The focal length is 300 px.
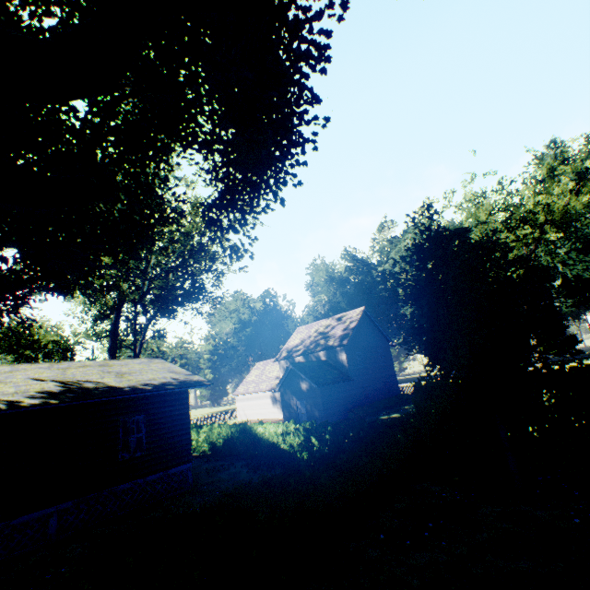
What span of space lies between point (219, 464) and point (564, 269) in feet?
195

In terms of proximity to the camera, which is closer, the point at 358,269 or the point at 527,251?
the point at 527,251

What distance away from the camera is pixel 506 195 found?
992 inches

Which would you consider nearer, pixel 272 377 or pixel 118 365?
pixel 118 365

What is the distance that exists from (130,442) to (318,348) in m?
19.7

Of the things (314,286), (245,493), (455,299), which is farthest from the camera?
(314,286)

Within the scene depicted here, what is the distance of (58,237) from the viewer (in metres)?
13.4

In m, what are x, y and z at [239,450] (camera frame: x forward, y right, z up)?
(19.62, -3.71, -10.33)

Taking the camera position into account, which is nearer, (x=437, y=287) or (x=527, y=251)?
(x=437, y=287)

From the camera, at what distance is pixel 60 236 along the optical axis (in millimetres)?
13641

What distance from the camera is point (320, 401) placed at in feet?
86.0

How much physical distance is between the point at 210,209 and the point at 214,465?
1454 cm

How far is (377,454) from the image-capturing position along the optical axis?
941 centimetres

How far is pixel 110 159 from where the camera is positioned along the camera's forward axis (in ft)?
42.1

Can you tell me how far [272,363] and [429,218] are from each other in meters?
37.5

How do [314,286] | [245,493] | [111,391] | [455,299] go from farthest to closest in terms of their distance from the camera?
[314,286] > [111,391] > [455,299] > [245,493]

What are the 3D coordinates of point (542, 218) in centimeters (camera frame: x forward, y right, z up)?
(2697, 2263, 704)

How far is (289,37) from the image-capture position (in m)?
10.0

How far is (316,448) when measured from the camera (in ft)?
48.3

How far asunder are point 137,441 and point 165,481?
164 inches

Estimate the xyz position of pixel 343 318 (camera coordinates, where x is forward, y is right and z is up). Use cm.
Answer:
(3622, 594, -289)

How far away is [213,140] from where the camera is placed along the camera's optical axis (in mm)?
13141

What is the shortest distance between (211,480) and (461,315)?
44.2 ft
